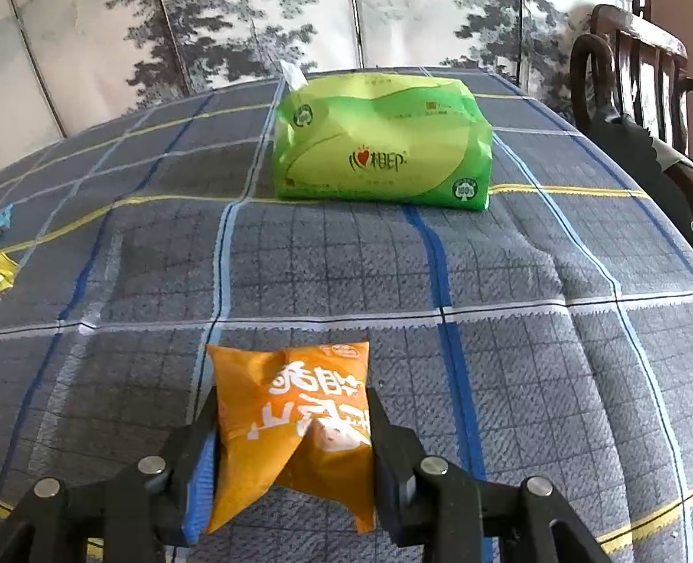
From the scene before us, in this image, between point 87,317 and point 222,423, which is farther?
point 87,317

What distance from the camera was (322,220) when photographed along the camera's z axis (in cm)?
18.6

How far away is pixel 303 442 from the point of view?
8.3 centimetres

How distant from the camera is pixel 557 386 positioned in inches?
5.06

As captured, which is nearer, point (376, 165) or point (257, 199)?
point (376, 165)

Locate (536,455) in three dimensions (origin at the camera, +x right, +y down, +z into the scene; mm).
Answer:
(73, 62, 110)

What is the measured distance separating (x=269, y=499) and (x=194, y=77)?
3.401 ft

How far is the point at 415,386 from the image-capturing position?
135mm

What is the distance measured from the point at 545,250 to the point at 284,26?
0.939m

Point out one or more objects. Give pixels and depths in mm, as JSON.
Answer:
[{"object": "orange snack bag", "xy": [292, 423], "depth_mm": 84}, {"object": "green tissue pack", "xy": [381, 145], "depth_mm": 190}]

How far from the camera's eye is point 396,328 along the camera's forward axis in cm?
15.3

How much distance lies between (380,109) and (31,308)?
0.258 meters

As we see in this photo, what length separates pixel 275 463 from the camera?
0.261 feet

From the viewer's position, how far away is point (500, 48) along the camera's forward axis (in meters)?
0.857

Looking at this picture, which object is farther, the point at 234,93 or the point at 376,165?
the point at 234,93

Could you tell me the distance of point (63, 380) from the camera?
13.6cm

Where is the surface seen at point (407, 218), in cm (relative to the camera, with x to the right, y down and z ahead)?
(3.5, -3.6, 20.5)

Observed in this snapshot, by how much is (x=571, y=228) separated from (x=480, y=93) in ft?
0.905
